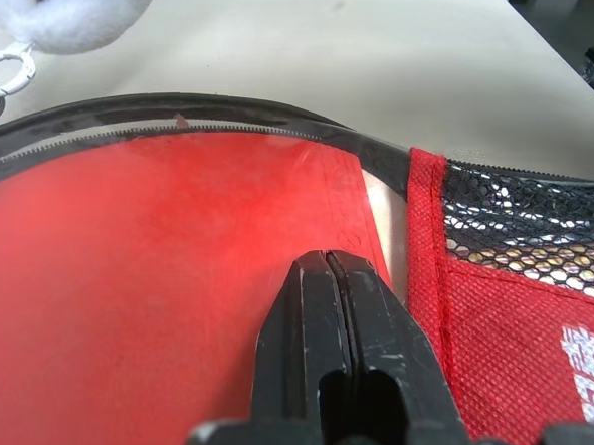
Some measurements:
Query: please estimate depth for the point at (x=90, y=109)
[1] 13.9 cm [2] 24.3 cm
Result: [1]
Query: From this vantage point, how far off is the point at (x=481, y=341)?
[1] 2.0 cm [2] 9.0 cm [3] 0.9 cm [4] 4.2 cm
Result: [2]
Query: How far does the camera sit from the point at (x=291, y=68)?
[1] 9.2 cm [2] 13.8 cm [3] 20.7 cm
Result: [3]
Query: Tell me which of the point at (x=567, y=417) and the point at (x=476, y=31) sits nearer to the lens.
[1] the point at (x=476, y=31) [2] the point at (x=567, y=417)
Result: [2]
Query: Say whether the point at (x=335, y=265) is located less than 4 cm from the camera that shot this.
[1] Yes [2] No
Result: [2]
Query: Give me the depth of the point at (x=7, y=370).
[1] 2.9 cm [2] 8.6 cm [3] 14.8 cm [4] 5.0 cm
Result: [2]
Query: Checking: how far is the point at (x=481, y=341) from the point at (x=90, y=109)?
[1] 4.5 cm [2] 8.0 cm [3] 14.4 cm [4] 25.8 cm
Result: [3]
